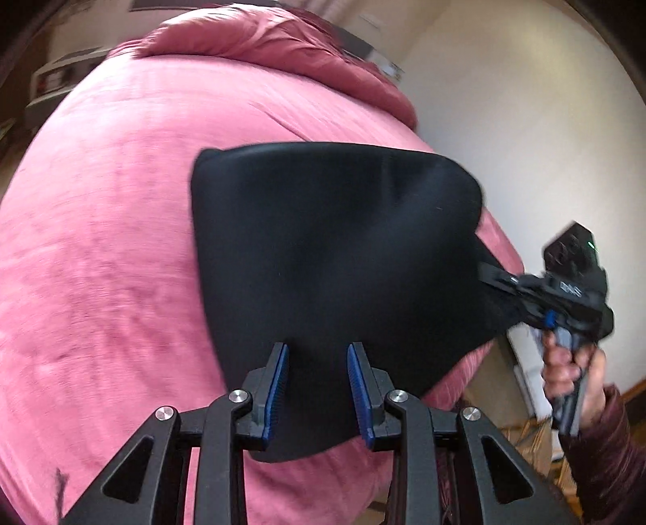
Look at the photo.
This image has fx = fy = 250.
Question: Can you tell me which is farther away, the spot at (134, 233) or the spot at (136, 425)?
Answer: spot at (134, 233)

Question: How far is the spot at (360, 102) away from the spot at (372, 126) (inches)?
Answer: 17.2

Question: Please determine whether the spot at (378, 449) is closer to the camera than the spot at (435, 138). Answer yes or no.
Answer: yes

Question: depth of the spot at (262, 354)
Use inches.
Answer: 5.5

